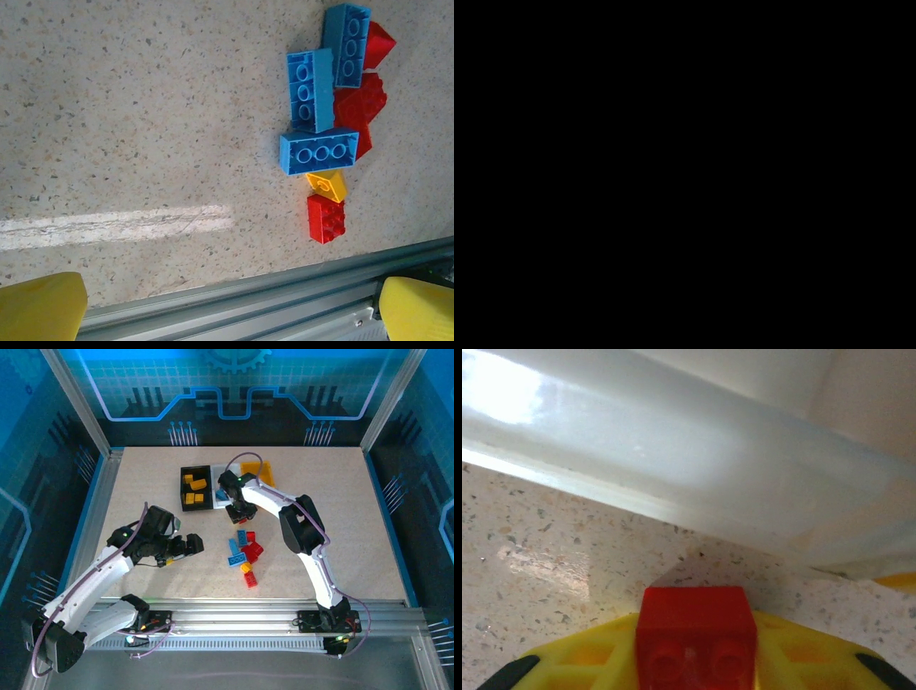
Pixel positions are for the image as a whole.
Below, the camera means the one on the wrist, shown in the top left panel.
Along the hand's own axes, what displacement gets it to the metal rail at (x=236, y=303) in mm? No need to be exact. 4 millimeters to the right, then 173 millimeters down, then 143 millimeters forward.
